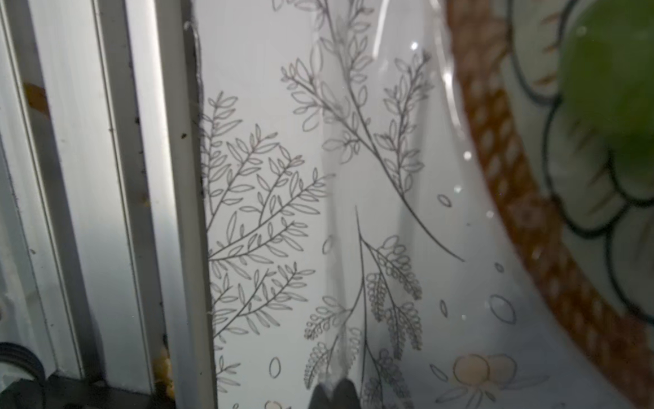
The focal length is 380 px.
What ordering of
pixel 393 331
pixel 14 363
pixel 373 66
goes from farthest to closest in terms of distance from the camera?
pixel 14 363
pixel 393 331
pixel 373 66

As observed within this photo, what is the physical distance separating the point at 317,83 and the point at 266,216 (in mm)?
38

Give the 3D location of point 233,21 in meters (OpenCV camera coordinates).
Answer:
(-0.023, -0.042, 0.092)

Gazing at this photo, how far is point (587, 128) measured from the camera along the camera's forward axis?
70 millimetres

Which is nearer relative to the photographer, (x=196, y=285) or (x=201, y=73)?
(x=201, y=73)

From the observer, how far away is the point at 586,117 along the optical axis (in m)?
0.06

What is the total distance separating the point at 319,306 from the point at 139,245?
0.06 meters

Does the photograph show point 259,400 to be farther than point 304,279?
Yes

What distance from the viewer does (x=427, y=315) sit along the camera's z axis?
0.11 m

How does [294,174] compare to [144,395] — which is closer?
[294,174]

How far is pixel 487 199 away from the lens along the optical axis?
0.292 ft

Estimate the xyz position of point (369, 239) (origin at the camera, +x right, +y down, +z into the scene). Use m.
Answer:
(0.011, 0.009, 0.102)

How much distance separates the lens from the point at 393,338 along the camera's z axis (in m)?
0.11

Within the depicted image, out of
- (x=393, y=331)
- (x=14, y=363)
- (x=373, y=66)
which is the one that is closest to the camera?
(x=373, y=66)

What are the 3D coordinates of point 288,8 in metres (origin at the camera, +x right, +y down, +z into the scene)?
(-0.009, -0.043, 0.088)

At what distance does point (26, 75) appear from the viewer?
0.348ft

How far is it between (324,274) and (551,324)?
0.200 ft

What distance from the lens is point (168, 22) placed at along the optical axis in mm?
93

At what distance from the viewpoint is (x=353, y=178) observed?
0.318ft

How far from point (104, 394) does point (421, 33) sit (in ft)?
0.46

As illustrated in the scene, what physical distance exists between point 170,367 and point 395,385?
0.248 feet

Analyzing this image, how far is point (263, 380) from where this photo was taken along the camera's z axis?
132 millimetres
